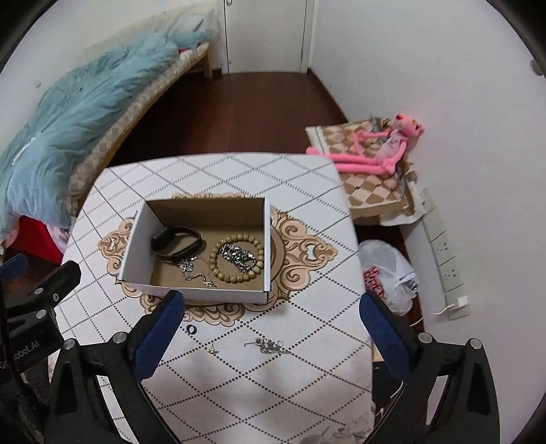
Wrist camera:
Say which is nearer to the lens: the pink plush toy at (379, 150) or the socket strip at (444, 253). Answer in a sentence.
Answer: That's the socket strip.
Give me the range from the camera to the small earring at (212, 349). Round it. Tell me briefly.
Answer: About 23 cm from the camera.
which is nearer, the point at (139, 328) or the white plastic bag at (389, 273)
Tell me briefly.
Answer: Going with the point at (139, 328).
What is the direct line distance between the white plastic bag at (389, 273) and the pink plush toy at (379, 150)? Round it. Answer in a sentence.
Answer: My estimate is 45 cm.
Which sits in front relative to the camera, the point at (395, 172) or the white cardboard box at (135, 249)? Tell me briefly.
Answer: Going with the white cardboard box at (135, 249).
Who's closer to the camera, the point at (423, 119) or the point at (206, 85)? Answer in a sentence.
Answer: The point at (423, 119) is closest.
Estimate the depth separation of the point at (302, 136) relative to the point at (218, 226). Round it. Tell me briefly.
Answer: About 86 cm further away.
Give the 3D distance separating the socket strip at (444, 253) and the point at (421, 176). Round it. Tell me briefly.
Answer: 28 cm
